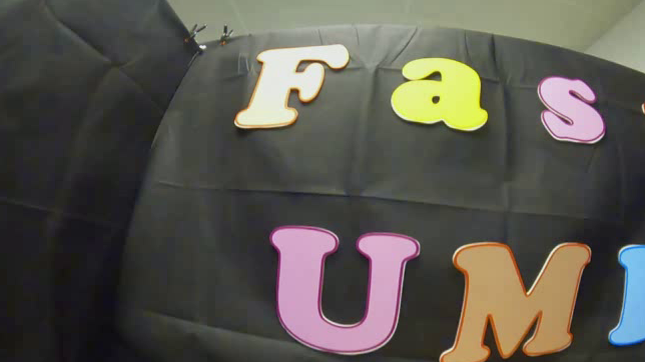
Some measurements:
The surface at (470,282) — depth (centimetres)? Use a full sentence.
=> The surface at (470,282) sits 52 cm from the camera.
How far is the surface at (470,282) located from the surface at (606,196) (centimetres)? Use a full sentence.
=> distance from the surface at (470,282) to the surface at (606,196) is roughly 42 cm
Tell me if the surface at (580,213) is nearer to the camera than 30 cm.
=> No
